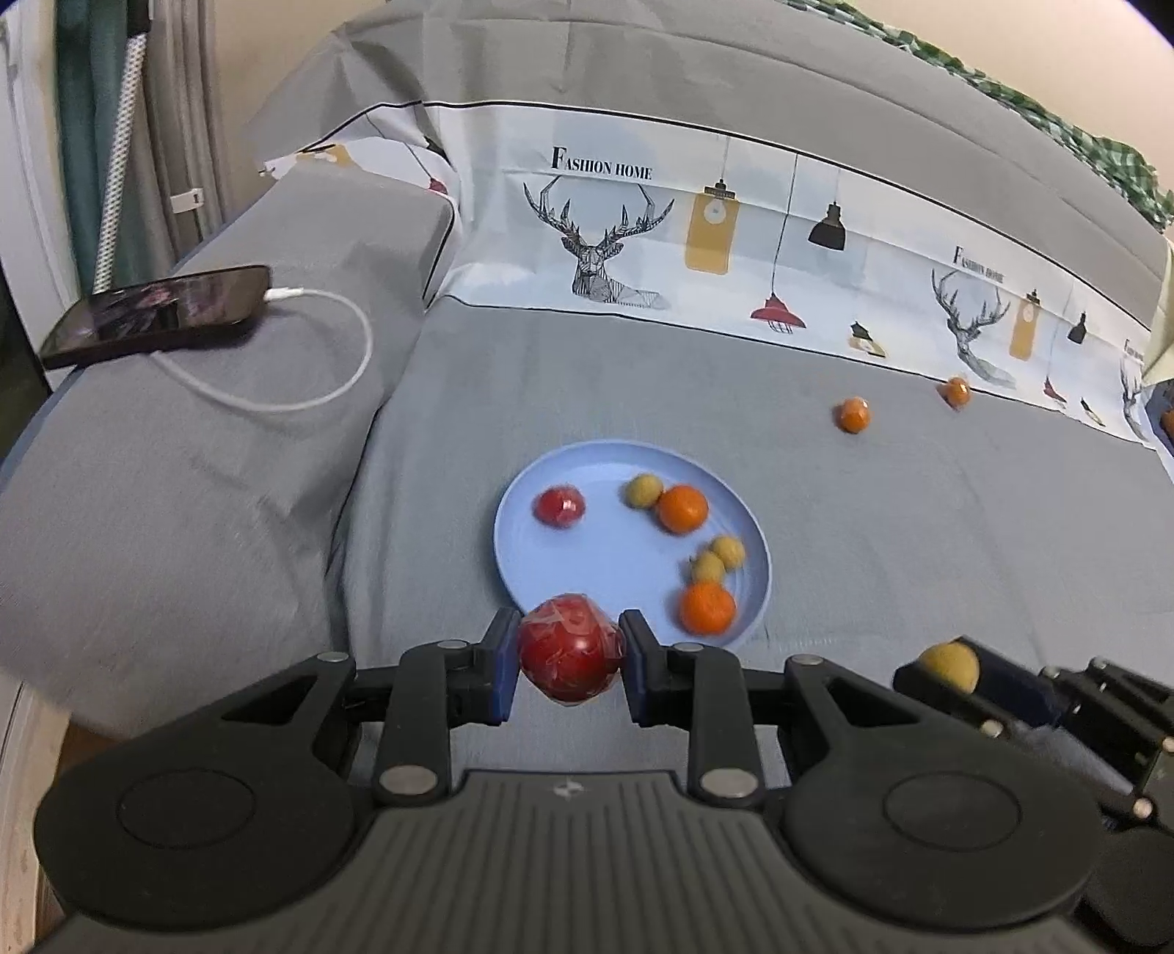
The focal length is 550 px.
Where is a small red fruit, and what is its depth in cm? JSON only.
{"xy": [557, 508], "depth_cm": 38.4}
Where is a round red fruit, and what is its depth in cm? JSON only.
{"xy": [571, 646], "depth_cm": 13.0}
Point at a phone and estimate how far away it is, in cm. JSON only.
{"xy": [158, 313], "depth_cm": 24.1}
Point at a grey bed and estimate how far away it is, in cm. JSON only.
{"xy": [919, 530], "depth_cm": 44.9}
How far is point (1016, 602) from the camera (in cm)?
39.5
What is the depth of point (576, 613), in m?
0.138
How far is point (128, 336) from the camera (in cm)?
22.4
